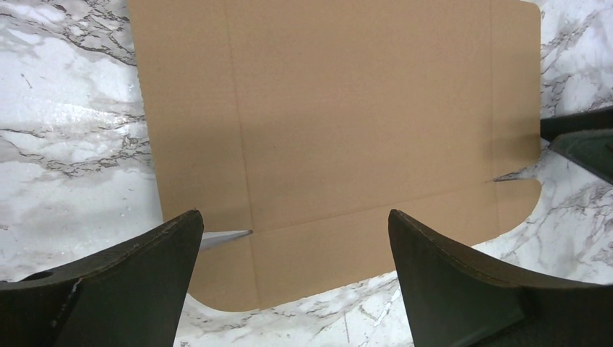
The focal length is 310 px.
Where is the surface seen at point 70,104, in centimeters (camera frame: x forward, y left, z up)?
(18.1, 14.0, 4.2)

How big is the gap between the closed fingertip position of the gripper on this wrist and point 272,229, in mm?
93

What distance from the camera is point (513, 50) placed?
315mm

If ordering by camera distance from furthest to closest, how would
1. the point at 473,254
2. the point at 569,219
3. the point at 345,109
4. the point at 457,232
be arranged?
the point at 569,219
the point at 457,232
the point at 345,109
the point at 473,254

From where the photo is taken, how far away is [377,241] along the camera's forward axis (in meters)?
0.276

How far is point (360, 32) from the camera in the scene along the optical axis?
24.7 centimetres

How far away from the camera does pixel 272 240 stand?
23.9 cm

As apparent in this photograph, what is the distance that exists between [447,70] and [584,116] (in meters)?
0.164

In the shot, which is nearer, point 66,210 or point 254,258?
point 66,210

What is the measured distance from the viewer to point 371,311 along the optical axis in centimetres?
28.5

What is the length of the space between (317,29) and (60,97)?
0.564 feet

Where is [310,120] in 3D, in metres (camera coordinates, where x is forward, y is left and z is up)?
(0.239, -0.001, 0.043)

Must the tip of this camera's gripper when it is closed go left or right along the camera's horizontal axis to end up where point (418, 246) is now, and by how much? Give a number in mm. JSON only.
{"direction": "right", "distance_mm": 46}

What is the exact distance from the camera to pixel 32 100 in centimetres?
17.5

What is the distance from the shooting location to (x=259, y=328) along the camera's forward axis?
0.244 m

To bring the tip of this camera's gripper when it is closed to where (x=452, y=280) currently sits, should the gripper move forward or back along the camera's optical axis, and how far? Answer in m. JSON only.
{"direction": "back", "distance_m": 0.064}

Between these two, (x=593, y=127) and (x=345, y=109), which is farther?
(x=593, y=127)

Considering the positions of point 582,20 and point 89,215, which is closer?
point 89,215

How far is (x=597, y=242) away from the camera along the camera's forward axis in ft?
1.381

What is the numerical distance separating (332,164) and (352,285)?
0.109m

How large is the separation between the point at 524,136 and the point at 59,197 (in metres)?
0.414

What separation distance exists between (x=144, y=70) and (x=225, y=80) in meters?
0.049

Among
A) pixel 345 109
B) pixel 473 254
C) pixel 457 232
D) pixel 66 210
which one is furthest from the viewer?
pixel 457 232

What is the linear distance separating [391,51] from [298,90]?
0.091m

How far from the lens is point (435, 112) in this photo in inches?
11.20

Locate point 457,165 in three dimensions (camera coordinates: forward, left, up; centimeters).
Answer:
(30.4, -14.4, 1.1)

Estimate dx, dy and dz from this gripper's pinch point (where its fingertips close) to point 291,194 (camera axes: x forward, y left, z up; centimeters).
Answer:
(9.1, 0.6, 0.6)
